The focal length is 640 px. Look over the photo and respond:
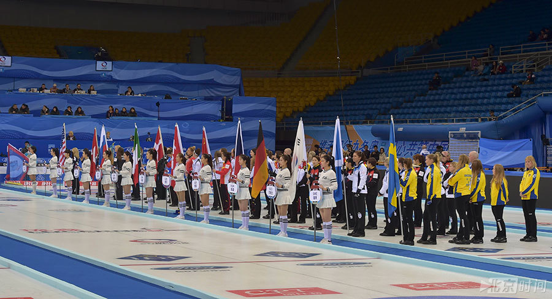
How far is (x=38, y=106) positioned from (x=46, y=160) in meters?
3.55

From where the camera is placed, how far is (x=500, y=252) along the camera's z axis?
1165 centimetres

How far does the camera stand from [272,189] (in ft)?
44.1

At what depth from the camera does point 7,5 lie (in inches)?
1609

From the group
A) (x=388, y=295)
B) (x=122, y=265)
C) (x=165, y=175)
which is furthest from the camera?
(x=165, y=175)

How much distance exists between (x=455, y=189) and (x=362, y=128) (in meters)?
18.4

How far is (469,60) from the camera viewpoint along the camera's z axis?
34.2 metres

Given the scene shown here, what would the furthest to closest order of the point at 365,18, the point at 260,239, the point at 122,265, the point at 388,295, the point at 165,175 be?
the point at 365,18 → the point at 165,175 → the point at 260,239 → the point at 122,265 → the point at 388,295

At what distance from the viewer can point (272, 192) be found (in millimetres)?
13398

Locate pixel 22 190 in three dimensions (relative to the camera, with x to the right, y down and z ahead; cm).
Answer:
(-1003, 164, 2548)

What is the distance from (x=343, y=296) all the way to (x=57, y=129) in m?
23.8

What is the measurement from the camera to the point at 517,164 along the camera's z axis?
74.5 feet

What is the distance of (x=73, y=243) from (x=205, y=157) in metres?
4.69

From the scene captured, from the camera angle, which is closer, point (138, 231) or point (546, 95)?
point (138, 231)

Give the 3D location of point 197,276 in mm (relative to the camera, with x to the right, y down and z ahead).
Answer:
(-1073, 1738, 8844)

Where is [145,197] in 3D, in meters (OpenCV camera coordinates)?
(-4.77, 1.76, 23.59)

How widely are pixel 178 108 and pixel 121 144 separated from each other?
3.85 metres

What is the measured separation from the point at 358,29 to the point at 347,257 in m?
32.9

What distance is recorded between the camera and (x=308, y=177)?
1438 centimetres

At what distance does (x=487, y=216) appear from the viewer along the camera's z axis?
59.1ft

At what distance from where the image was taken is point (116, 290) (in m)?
7.95

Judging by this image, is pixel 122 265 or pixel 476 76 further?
pixel 476 76

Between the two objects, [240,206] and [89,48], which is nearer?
[240,206]
